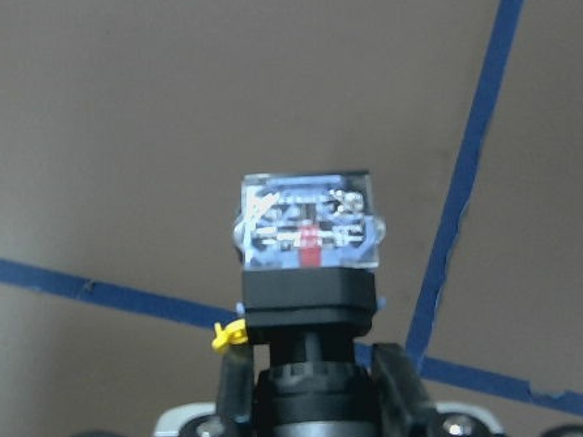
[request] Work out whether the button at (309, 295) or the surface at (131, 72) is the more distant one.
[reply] Looks like the surface at (131, 72).
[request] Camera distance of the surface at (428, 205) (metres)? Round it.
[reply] Close to 0.26 m.
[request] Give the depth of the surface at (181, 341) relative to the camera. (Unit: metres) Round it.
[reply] Depth: 0.25 m.
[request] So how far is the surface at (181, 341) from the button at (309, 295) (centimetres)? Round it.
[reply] Roughly 13 cm in a straight line.
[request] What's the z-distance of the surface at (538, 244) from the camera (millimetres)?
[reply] The surface at (538, 244) sits about 265 mm away.
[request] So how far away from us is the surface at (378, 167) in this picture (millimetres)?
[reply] Maybe 257 mm.
